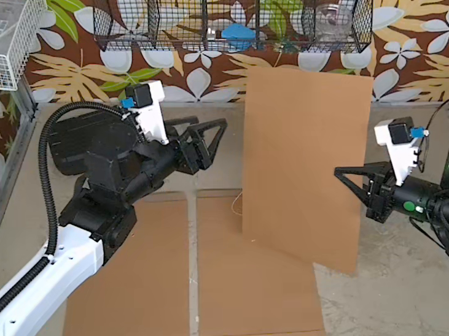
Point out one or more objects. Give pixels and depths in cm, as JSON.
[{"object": "black wire basket", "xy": [245, 2], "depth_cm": 101.1}, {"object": "blue object in basket", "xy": [239, 37], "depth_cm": 95.4}]
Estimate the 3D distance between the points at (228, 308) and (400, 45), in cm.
76.2
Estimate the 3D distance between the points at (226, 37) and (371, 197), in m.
0.476
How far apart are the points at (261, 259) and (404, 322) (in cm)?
29.9
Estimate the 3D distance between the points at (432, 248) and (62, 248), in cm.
78.0
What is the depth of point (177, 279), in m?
0.931
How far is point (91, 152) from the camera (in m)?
0.561
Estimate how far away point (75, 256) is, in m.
0.524
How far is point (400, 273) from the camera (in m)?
0.936
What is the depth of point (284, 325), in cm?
86.6
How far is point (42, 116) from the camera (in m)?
1.221
